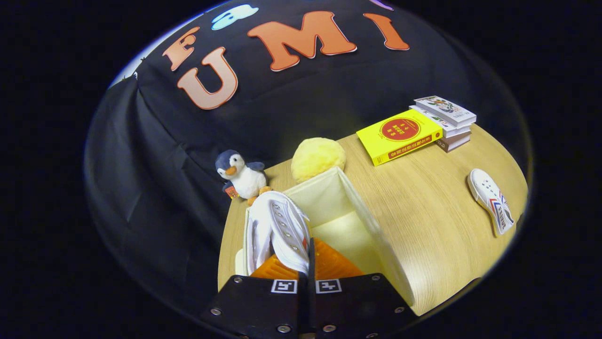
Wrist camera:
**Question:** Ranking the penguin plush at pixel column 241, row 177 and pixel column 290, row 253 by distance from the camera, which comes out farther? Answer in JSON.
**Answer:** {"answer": "penguin plush at pixel column 241, row 177"}

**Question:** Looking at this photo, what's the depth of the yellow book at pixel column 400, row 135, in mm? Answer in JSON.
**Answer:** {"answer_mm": 393}

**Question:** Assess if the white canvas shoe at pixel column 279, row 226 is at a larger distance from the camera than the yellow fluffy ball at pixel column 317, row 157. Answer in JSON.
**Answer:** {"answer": false}

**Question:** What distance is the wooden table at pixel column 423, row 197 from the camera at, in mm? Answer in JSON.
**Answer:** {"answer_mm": 288}

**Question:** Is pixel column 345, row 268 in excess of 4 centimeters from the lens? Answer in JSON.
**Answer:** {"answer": true}

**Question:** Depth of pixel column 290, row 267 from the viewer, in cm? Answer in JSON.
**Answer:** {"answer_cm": 9.2}

